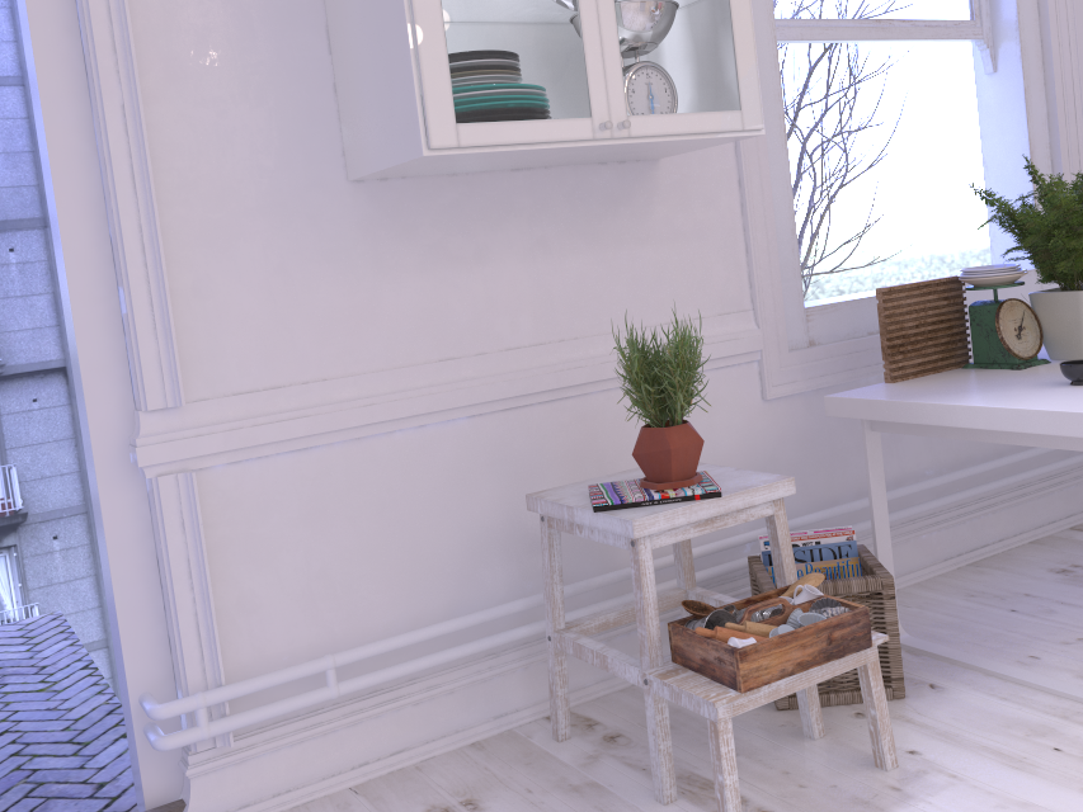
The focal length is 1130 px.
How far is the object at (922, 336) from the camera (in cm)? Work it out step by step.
Opposite edges: (918, 281), (928, 374)
True size ≈ 23.6 cm
Apparent size = √((928 − 918)² + (374 − 281)²) = 94 px
Depth = focal length × true size / apparent size = 1130 × 23.6 / 94 = 283.7 cm
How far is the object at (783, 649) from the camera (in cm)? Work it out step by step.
Opposite edges: (675, 663), (860, 604)
True size ≈ 35.8 cm
Apparent size = √((860 − 675)² + (663 − 604)²) = 194 px
Depth = focal length × true size / apparent size = 1130 × 35.8 / 194 = 208.5 cm
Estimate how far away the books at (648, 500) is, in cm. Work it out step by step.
Opposite edges: (590, 500), (718, 487)
True size ≈ 25.4 cm
Apparent size = √((718 − 590)² + (500 − 487)²) = 129 px
Depth = focal length × true size / apparent size = 1130 × 25.4 / 129 = 222.5 cm
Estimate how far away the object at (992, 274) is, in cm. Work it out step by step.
Opposite edges: (960, 279), (1025, 272)
True size ≈ 16.4 cm
Apparent size = √((1025 − 960)² + (279 − 272)²) = 65 px
Depth = focal length × true size / apparent size = 1130 × 16.4 / 65 = 285.1 cm
